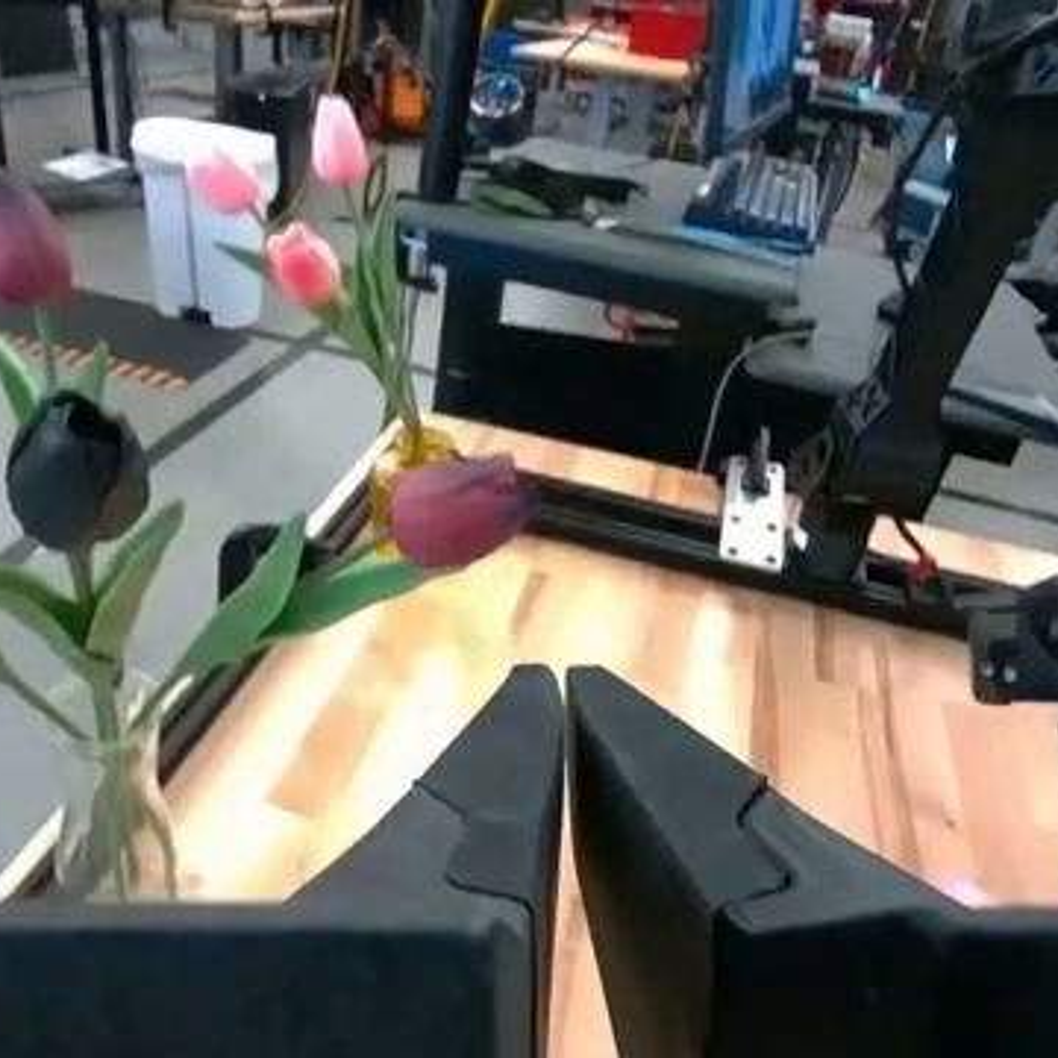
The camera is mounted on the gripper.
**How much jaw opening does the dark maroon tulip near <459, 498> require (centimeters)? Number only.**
4.1

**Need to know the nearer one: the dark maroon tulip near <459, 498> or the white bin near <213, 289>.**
dark maroon tulip

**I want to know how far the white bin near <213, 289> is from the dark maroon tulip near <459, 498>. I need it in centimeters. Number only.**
329.6

